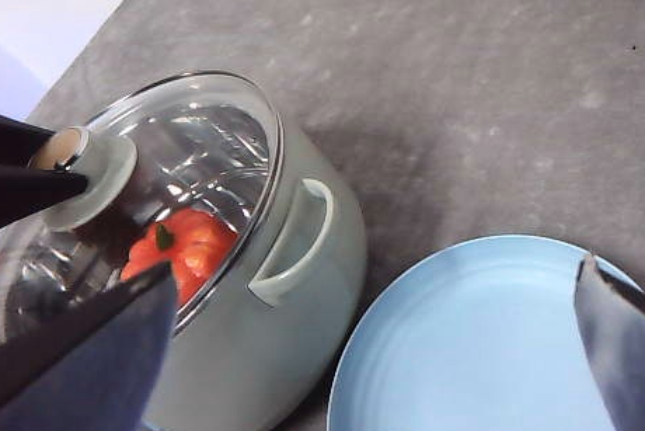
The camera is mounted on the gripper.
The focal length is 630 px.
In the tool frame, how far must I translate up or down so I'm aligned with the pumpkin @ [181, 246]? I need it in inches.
Shift 5.0 inches down.
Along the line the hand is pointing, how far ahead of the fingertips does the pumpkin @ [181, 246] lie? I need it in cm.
24.1 centimeters ahead.
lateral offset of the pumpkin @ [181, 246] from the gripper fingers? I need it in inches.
About 4.9 inches to the left, I think.
